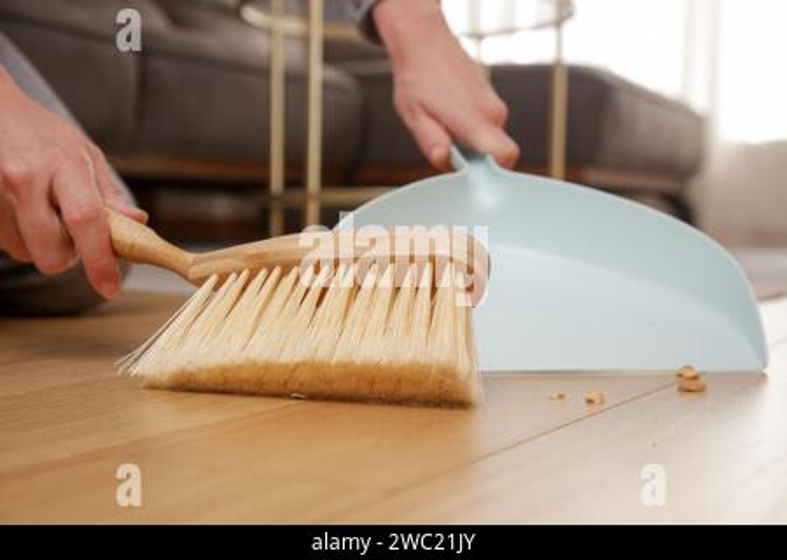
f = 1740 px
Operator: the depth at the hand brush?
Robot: around 91.9cm
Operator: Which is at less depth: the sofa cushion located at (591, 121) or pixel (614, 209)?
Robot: pixel (614, 209)
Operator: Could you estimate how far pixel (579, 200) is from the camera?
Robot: around 109.0cm
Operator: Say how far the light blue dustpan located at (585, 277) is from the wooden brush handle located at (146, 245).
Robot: around 28.1cm
